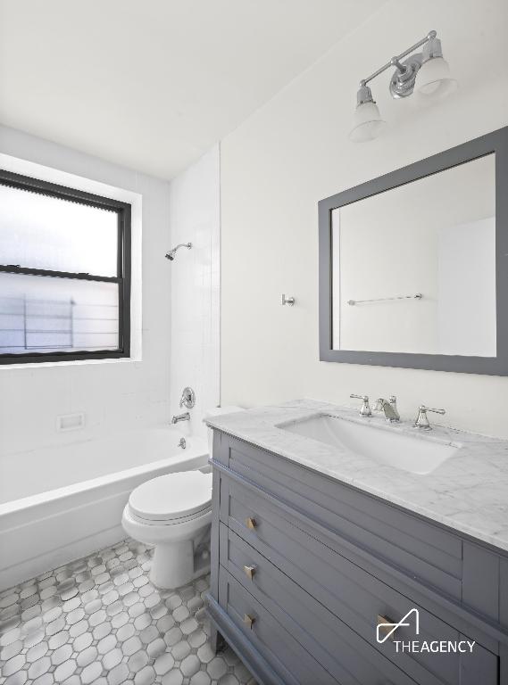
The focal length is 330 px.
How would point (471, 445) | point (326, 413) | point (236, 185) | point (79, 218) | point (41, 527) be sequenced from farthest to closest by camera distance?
1. point (79, 218)
2. point (236, 185)
3. point (41, 527)
4. point (326, 413)
5. point (471, 445)

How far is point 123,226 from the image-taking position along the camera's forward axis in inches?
114

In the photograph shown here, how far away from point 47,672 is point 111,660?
0.22 metres

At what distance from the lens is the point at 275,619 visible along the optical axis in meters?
1.03

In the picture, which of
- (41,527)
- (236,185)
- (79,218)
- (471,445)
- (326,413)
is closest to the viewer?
(471,445)

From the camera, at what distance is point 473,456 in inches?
36.8

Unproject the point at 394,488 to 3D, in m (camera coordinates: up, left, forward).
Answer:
(-0.32, -0.31, 0.73)

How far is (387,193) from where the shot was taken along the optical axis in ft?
4.47

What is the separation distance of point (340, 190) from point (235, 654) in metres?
1.99

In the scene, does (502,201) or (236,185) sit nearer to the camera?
(502,201)

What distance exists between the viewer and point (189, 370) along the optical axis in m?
2.69

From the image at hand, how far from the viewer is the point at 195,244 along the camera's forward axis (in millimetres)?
2584

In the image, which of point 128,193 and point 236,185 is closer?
point 236,185

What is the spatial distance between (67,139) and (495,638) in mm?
3095

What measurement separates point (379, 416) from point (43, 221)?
2701mm

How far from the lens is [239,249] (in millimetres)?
2137

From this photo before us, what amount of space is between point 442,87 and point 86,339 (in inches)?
106

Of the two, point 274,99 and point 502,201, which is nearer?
point 502,201

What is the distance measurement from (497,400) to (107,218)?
9.73ft

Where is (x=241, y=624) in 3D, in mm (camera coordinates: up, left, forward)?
(-980, 43, 1160)

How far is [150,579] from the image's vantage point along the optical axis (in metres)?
1.68

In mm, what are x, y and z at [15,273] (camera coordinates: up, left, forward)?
(499, 1719, 2412)

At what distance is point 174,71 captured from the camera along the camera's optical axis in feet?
5.61
